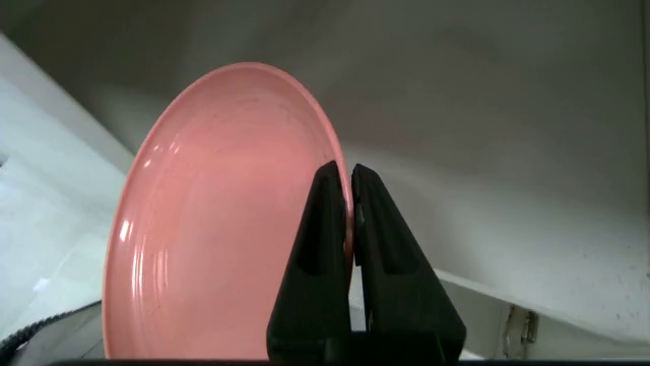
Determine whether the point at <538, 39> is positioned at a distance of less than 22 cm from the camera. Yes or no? No
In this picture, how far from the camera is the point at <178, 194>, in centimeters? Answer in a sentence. Looking through the camera, the point at <178, 194> is about 19.3 cm away.
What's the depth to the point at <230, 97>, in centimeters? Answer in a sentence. Relative to the camera, the point at <230, 97> sits at a depth of 16.5 cm.
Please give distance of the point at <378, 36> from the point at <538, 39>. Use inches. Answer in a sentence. The vector from the point at <378, 36> to the point at <538, 39> has a length of 5.8 in.
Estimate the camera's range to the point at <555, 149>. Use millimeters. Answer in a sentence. The distance between the lens and the point at <555, 149> is 248 mm.
